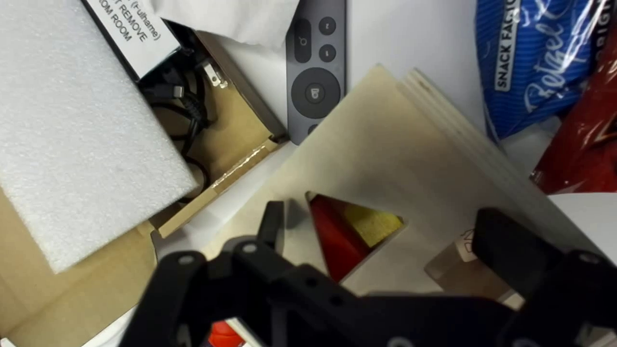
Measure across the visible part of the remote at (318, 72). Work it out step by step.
Real size ≈ 4.6 cm
Opposite edges: (286, 72), (345, 72)
Apparent size = 345 - 286 = 59 px
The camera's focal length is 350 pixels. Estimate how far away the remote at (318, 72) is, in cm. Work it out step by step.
Distance from the camera = focal length × real size / apparent size = 350 × 4.6 / 59 = 27.3 cm
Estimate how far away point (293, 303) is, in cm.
8.7
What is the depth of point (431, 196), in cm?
14.8
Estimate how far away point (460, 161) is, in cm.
14.2
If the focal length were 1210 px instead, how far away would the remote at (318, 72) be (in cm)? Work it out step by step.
Distance from the camera = focal length × real size / apparent size = 1210 × 4.6 / 59 = 94.3 cm
